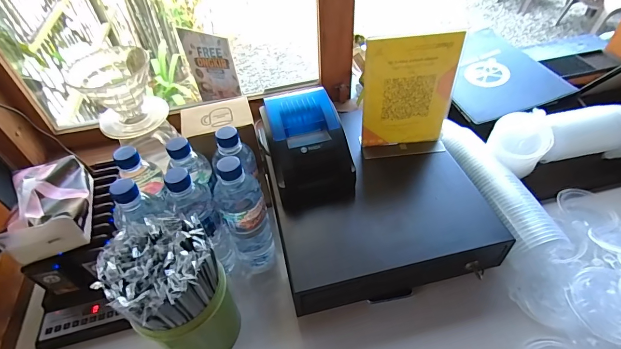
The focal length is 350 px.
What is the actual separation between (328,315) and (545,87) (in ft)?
2.138

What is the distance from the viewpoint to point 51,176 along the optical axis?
51.6 centimetres

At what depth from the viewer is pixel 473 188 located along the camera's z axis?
1.885 feet

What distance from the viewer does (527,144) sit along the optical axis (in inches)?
24.92

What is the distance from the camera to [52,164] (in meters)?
0.524

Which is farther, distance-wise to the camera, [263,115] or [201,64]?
[201,64]

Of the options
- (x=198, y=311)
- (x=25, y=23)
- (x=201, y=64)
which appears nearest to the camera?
(x=198, y=311)

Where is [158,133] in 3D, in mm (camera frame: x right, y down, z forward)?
(-237, -64, 547)

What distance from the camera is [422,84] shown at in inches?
22.33

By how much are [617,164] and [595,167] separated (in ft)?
0.124

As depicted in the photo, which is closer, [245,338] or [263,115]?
[245,338]

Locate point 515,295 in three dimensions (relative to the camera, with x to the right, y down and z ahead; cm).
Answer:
(31.4, 18.5, 53.6)

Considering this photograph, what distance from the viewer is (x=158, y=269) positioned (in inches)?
14.92

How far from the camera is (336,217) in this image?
1.882ft

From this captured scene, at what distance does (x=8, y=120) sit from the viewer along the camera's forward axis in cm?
64.7

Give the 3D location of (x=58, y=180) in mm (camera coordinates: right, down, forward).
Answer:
(-378, 8, 526)

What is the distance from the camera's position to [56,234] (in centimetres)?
48.8

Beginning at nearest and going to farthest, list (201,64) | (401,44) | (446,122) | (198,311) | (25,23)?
(198,311), (401,44), (446,122), (201,64), (25,23)

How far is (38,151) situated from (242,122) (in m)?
0.469

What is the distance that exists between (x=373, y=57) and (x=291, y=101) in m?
0.150

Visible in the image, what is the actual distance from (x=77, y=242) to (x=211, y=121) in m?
0.263

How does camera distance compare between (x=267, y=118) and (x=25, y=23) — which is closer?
(x=267, y=118)

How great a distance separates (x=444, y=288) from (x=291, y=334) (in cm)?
25.0
